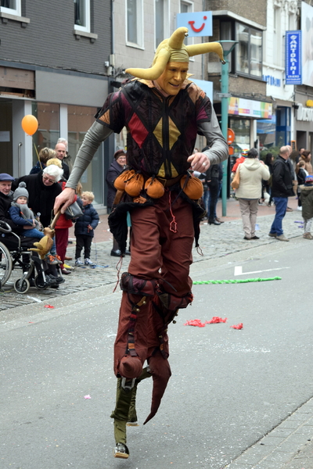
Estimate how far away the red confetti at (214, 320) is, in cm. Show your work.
Opposite edges: (205, 321), (226, 320)
True size ≈ 21.1 cm
Apparent size = √((226 - 205)² + (321 - 320)²) = 21 px
Focal length ≈ 740 px
Distance from the camera = focal length · true size / apparent size = 740 · 21.1 / 21 = 743.5 cm
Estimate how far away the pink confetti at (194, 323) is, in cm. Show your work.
Opposite edges: (185, 322), (205, 325)
True size ≈ 19.8 cm
Apparent size = √((205 - 185)² + (325 - 322)²) = 20 px
Distance from the camera = focal length · true size / apparent size = 740 · 19.8 / 20 = 732.6 cm
